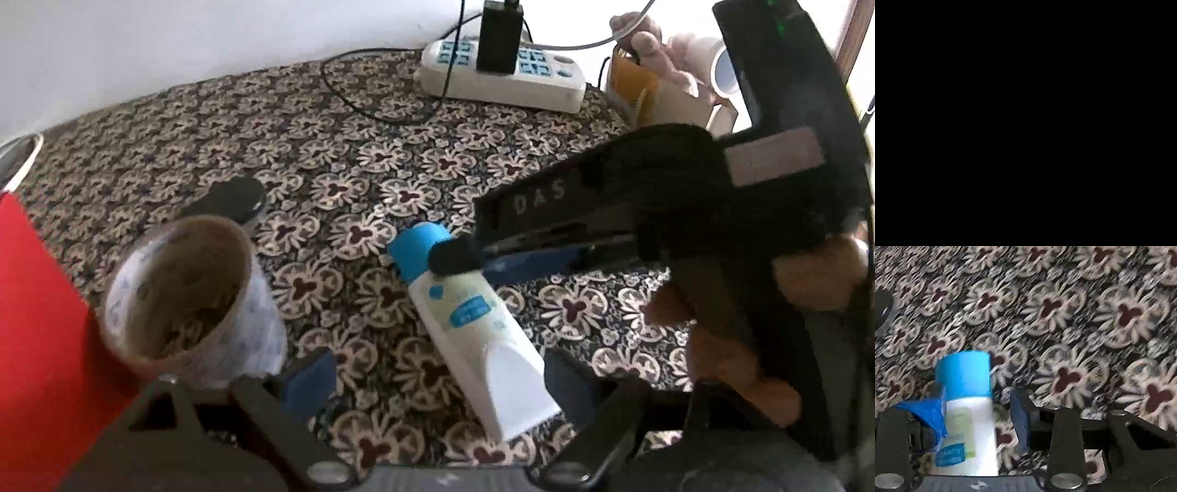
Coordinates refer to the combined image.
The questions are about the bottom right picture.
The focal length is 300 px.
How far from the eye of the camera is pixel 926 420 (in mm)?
98

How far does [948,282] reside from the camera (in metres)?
0.23

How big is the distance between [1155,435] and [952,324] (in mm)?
170

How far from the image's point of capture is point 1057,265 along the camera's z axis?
0.639ft

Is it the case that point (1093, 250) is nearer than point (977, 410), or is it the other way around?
point (977, 410)

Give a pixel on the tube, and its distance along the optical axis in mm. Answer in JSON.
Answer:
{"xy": [970, 420], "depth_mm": 155}

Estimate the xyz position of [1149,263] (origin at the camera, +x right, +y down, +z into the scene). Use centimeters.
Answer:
(7.6, -5.9, 16.5)

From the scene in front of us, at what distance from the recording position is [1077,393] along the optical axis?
157 millimetres

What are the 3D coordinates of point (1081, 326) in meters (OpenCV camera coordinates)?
(0.032, -0.024, 0.170)

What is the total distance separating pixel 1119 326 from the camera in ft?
0.53

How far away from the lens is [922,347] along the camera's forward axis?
21.6 centimetres

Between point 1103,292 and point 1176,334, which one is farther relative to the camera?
point 1103,292

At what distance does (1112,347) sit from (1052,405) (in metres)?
0.04

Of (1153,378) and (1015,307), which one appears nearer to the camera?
(1153,378)

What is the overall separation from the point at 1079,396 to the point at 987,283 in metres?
0.11

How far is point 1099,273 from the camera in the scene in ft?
0.58

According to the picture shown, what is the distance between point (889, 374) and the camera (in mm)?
223

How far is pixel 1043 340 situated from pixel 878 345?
155 mm
